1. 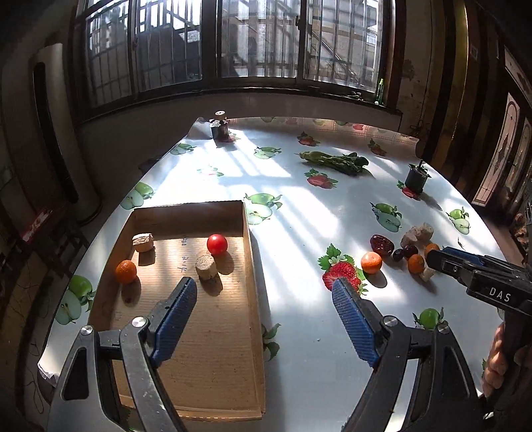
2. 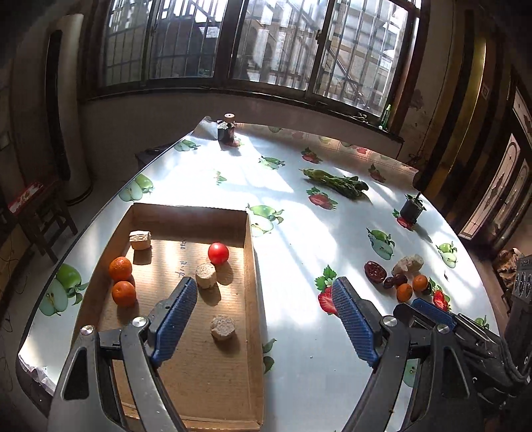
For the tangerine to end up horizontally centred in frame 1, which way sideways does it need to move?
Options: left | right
left
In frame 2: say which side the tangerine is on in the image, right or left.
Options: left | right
left
